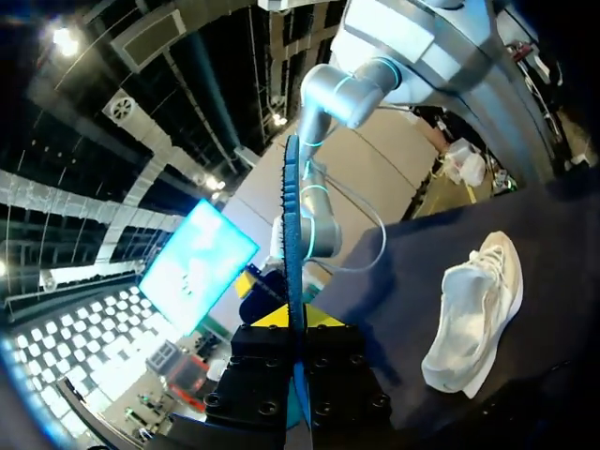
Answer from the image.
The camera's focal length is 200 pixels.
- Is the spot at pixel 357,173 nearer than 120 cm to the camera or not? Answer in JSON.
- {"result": false}
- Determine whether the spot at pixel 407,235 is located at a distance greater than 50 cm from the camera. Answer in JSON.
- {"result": true}
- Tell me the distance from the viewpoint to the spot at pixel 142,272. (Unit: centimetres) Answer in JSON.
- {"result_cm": 621.9}
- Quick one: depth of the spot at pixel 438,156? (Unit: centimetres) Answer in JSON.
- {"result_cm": 229.7}
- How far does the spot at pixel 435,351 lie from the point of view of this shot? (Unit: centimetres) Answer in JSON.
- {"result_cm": 18.4}
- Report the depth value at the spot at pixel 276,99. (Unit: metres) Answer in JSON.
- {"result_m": 6.029}
